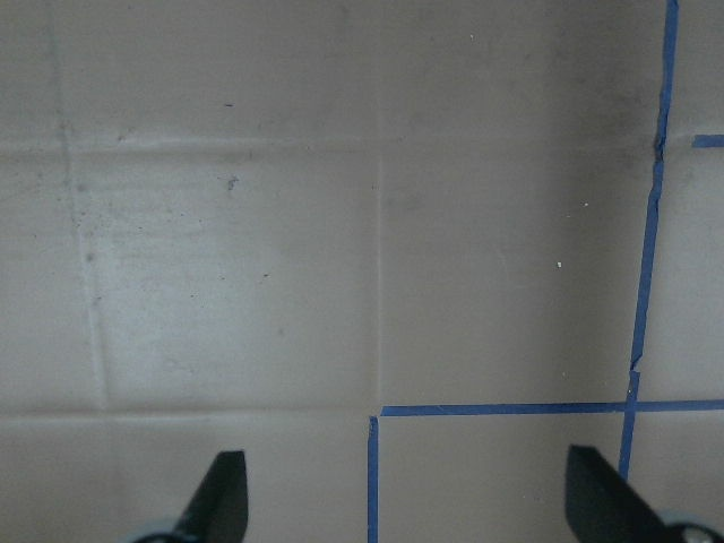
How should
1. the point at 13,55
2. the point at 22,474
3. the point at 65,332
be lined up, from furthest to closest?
the point at 22,474 → the point at 65,332 → the point at 13,55

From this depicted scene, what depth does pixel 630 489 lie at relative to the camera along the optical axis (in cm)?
12.1

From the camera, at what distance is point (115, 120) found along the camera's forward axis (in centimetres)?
42.1

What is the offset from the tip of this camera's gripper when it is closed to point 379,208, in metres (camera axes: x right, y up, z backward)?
(-0.002, 0.110, -0.281)

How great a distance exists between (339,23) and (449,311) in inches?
10.00

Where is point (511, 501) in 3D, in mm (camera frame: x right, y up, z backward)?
(138, -226, -505)

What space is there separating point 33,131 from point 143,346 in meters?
0.198

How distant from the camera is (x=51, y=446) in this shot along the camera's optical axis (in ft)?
1.581

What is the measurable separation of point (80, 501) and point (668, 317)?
0.571 meters

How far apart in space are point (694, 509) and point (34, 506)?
0.639 meters

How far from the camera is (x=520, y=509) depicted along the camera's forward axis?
507mm

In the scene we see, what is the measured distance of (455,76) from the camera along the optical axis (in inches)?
16.48

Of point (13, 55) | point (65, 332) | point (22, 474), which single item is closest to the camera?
point (13, 55)

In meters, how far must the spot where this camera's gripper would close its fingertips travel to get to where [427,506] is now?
0.387

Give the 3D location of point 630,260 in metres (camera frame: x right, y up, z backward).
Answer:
(0.227, 0.006, -0.454)

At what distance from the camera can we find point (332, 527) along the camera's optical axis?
507 millimetres

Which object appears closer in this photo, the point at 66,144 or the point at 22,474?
the point at 66,144

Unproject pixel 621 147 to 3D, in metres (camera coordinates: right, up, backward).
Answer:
(0.209, 0.100, -0.432)

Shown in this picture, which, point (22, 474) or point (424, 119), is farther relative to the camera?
point (22, 474)

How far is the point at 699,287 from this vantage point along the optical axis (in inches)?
18.11

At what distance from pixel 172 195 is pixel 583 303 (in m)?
0.365

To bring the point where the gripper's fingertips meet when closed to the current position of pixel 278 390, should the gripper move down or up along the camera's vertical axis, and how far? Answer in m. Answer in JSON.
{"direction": "down", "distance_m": 0.052}

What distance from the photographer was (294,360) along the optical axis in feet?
1.538

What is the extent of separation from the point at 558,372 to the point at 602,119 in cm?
22.3

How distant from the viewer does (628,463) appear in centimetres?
49.8

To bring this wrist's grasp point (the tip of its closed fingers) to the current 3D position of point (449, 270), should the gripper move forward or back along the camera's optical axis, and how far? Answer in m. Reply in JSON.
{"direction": "forward", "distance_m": 0.294}
